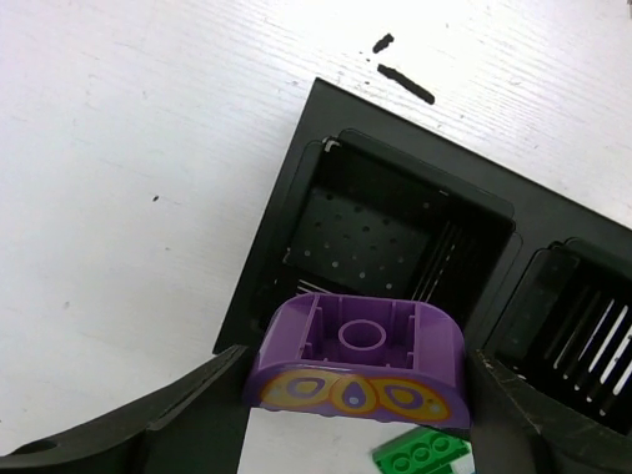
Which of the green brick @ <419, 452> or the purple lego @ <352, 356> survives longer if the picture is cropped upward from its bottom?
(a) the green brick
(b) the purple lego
b
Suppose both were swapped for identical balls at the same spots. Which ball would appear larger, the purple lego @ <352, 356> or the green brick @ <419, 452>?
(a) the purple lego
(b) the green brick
a
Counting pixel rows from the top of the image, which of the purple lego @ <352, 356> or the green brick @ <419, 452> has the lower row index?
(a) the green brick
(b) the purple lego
b
